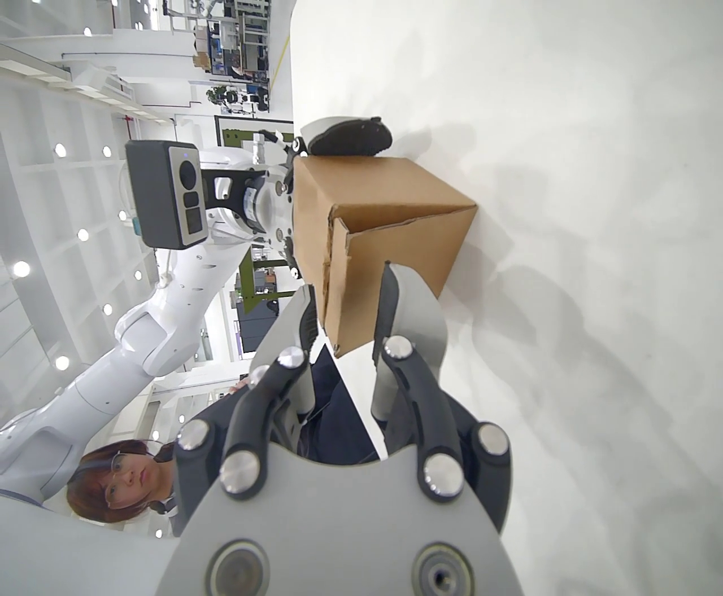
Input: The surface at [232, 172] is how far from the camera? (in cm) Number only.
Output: 24.1
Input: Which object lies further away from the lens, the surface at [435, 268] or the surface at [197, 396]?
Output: surface at [197, 396]
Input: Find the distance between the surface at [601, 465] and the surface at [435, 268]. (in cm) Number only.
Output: 11.1
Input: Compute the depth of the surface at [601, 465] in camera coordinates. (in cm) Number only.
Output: 8.9
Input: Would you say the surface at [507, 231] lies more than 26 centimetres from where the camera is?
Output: no
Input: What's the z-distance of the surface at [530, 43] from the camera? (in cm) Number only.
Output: 9.5
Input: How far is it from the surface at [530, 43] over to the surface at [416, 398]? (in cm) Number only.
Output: 13.7
